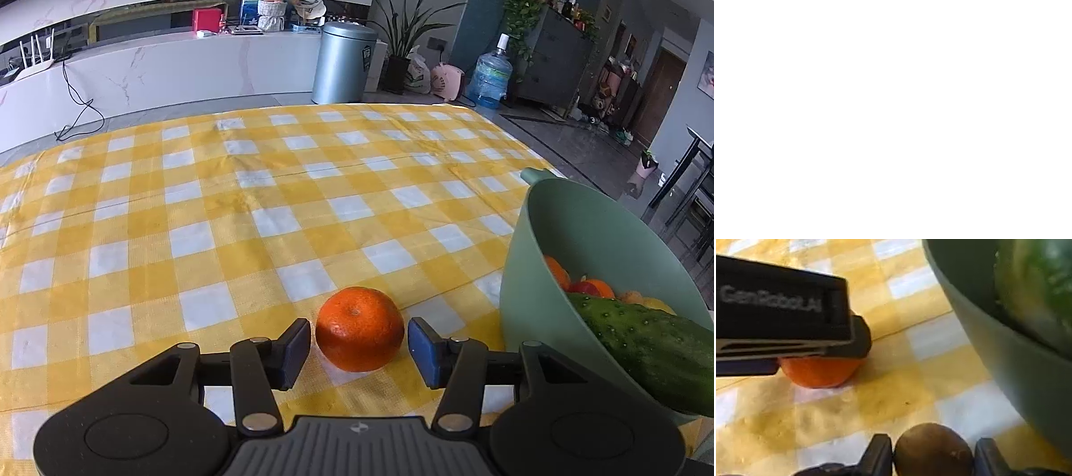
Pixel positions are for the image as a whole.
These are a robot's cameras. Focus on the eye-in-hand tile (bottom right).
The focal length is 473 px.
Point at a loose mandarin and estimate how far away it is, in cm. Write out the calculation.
Position in the image: (820, 372)
Endpoints: (783, 373), (856, 373)
Apparent size = 856 - 783 = 73 px
Actual size ≈ 3.5 cm
Depth = focal length * actual size / apparent size = 473 * 3.5 / 73 = 22.7 cm
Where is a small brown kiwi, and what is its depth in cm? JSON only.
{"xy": [934, 458], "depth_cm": 12.9}
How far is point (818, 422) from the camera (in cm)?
20.7
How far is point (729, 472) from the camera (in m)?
0.194
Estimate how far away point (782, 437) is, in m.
0.204
